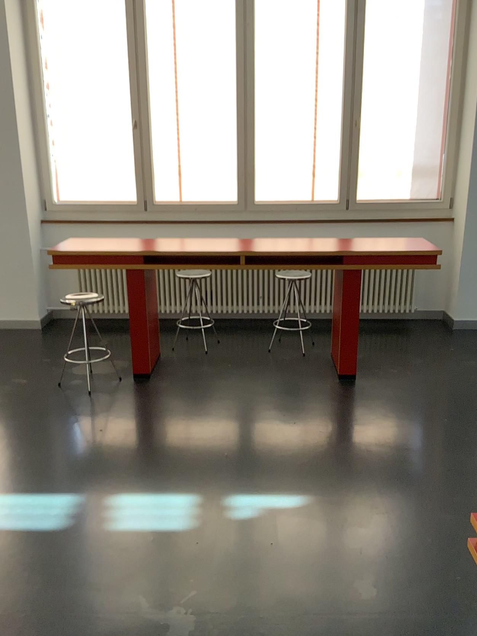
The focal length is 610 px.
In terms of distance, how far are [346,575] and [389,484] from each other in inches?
28.0

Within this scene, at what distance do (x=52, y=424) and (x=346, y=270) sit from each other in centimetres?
206

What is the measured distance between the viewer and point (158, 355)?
15.2 ft

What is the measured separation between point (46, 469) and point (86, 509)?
1.46 feet

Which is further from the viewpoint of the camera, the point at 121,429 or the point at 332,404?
the point at 332,404

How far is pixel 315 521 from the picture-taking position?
2.60 metres

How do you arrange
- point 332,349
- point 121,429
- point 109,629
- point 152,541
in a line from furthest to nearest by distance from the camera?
point 332,349, point 121,429, point 152,541, point 109,629

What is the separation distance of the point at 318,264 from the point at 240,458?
1459 mm

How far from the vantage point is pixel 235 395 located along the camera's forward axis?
12.8 ft

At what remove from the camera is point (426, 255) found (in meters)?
4.02

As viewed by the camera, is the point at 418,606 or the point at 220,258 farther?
the point at 220,258

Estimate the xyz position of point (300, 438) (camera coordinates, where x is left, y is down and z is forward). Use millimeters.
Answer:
(-343, 662, 3345)

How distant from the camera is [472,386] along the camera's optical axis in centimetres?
404

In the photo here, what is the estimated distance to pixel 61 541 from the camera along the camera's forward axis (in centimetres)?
248

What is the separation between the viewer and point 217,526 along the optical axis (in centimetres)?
257

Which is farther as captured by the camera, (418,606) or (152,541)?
(152,541)

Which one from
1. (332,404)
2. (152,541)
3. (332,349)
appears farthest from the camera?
(332,349)

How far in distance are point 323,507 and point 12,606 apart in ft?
4.31

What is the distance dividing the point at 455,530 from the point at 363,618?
0.68 metres

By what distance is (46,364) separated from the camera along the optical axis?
4510 mm

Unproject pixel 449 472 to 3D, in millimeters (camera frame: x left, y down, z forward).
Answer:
(-1030, 756, 2967)

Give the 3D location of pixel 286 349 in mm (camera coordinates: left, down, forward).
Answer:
(-374, 249, 4741)

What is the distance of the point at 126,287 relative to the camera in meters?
4.08
